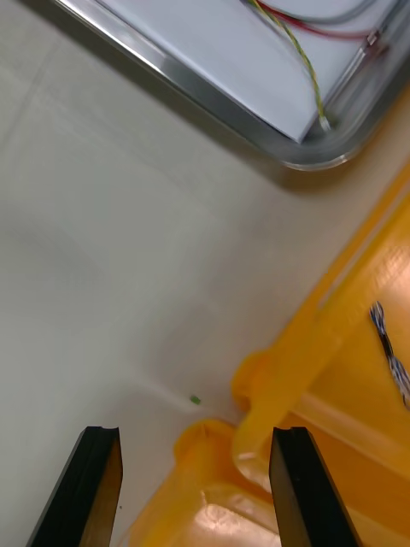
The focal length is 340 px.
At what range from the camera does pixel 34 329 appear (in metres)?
0.225

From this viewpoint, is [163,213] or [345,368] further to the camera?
[345,368]

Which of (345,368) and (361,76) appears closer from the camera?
(361,76)

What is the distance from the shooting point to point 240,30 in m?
0.190

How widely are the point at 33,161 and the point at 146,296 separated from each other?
0.107 m

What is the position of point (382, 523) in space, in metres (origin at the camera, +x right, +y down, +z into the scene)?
(0.103, 0.140, 0.186)

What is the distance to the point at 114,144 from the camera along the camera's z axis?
0.202 m

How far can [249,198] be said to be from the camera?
21.0 cm

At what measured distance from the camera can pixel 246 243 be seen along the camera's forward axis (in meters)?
0.215

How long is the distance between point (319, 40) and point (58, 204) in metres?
0.182

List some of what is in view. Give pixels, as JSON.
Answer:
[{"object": "twisted cable", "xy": [388, 347]}]

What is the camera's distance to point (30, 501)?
25.0 centimetres

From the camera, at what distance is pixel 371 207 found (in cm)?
21.3

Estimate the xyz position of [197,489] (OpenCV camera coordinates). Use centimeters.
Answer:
(0.0, 11.5, 17.8)

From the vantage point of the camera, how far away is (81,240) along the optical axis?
8.38 inches

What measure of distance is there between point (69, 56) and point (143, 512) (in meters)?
0.315

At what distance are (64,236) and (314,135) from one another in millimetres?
165

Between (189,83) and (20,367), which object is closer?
(189,83)
